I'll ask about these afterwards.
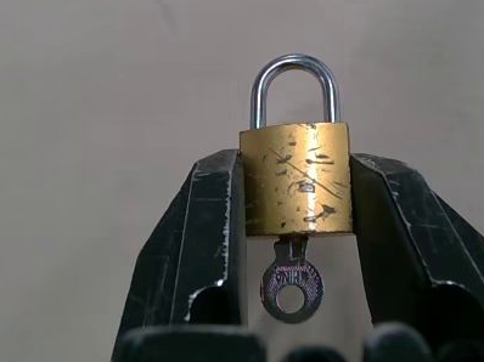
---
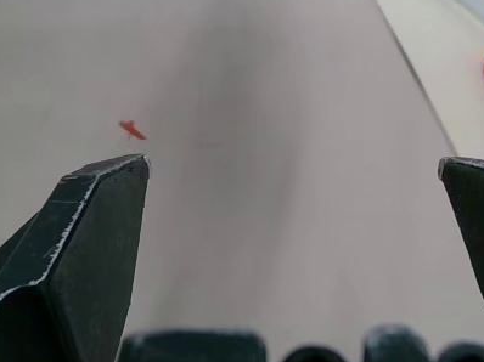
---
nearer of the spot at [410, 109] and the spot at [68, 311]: The spot at [68, 311]
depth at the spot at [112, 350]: 78 millimetres
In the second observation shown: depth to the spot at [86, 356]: 68 millimetres
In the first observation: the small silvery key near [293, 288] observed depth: 92 millimetres
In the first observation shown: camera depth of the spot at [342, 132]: 96 millimetres
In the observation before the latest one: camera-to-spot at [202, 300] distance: 63 millimetres
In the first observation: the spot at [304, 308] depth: 89 millimetres
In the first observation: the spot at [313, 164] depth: 92 millimetres
